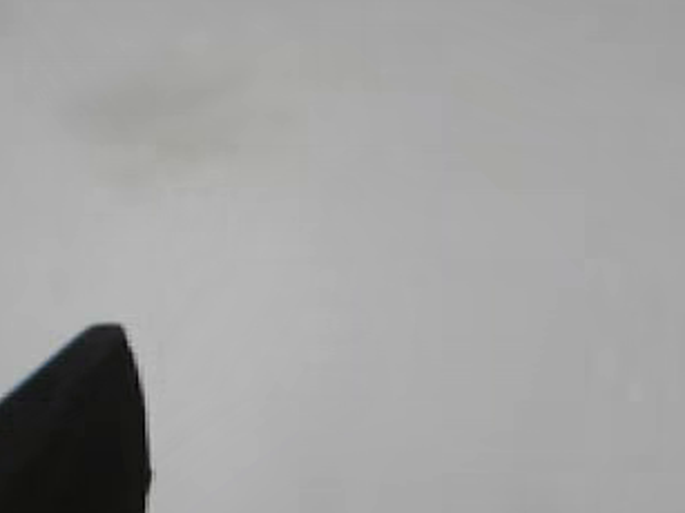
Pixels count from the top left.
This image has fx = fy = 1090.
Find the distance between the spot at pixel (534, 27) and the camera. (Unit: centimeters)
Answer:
Depth: 30.8 centimeters.
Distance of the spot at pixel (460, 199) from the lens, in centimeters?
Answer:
Maybe 29.6 centimeters.
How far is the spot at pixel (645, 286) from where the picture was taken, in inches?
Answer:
11.2 inches, roughly.
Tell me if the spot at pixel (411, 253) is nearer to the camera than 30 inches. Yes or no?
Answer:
Yes
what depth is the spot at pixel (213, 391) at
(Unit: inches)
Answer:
Somewhere near 11.4 inches.
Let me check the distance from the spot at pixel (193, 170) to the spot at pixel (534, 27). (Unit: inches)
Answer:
Around 4.1 inches, point to point.
